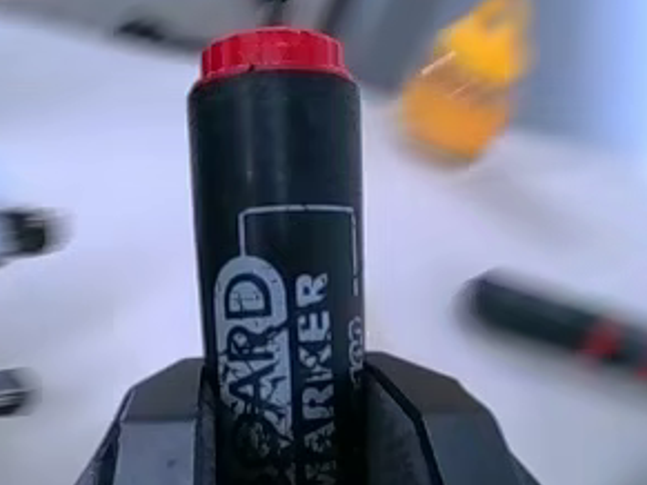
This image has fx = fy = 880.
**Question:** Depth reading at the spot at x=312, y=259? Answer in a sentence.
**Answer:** The spot at x=312, y=259 sits about 0.089 meters away.

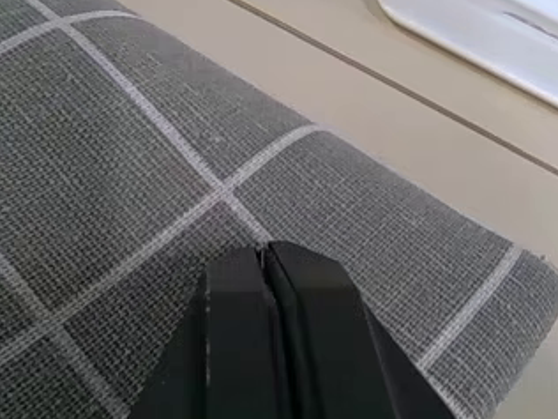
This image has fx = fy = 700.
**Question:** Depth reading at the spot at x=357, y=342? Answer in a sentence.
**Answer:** The spot at x=357, y=342 sits about 0.069 meters away.

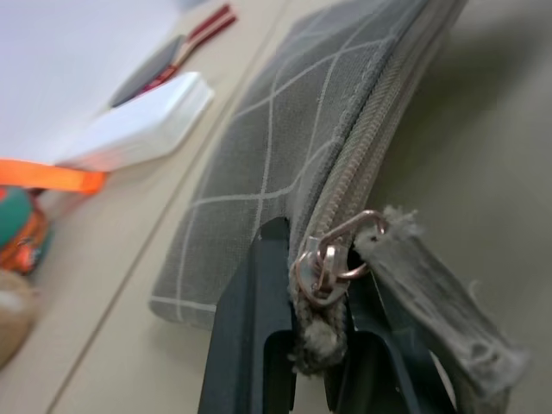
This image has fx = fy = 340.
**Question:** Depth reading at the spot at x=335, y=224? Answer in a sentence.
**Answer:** The spot at x=335, y=224 sits about 0.070 meters away.

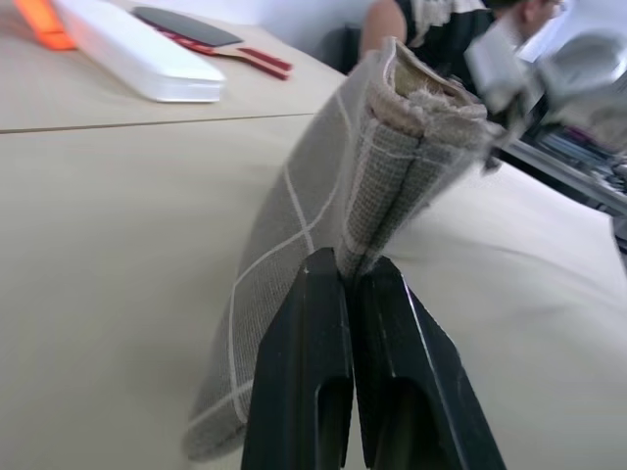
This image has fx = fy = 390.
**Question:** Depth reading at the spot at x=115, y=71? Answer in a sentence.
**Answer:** The spot at x=115, y=71 sits about 0.333 meters away.

